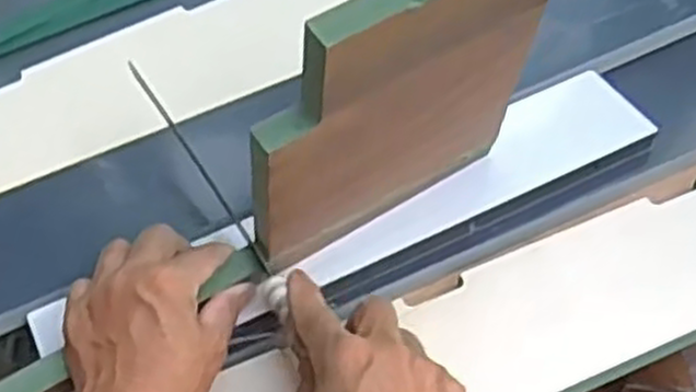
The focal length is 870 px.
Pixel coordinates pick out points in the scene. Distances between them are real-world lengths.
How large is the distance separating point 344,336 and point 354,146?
0.311ft

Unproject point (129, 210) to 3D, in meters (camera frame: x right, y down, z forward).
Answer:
(-0.142, 0.010, 0.556)

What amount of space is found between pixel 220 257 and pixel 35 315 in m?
0.12

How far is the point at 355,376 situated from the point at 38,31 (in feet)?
1.50

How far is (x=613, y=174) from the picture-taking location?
557mm

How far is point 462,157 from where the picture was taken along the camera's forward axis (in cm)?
53.4

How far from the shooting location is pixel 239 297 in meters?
0.48

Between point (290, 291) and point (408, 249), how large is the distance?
0.297 ft

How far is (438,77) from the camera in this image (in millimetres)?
439

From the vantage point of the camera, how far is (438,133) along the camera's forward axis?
49.2cm

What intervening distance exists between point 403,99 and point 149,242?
155 mm

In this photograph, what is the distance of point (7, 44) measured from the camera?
697 mm

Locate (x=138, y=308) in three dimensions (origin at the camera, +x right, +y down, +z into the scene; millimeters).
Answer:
(-105, 56, 424)

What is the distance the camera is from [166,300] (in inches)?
16.91

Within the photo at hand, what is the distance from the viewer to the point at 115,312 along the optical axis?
42.9 cm

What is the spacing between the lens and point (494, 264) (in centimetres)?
52.8

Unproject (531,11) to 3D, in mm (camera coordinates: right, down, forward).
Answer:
(91, -92, 447)
